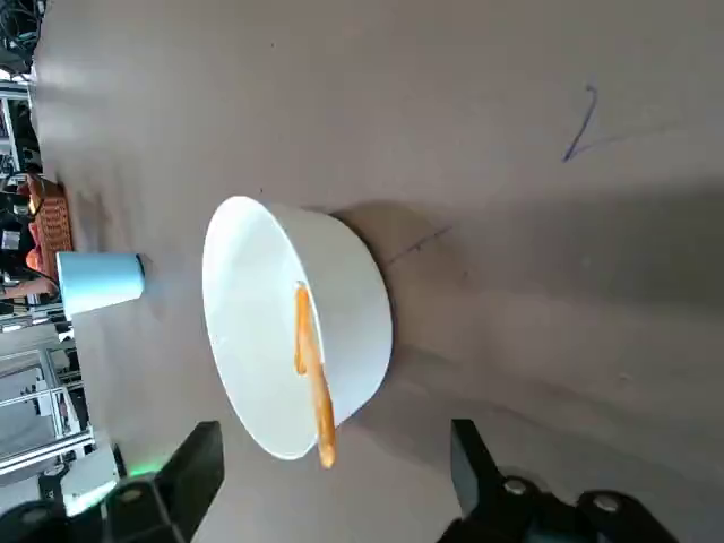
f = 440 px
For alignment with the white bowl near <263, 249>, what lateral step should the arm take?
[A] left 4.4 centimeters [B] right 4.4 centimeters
A
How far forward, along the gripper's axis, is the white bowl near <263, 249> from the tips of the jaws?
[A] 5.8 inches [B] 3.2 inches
B
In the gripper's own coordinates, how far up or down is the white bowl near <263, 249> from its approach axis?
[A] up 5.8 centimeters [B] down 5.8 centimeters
A
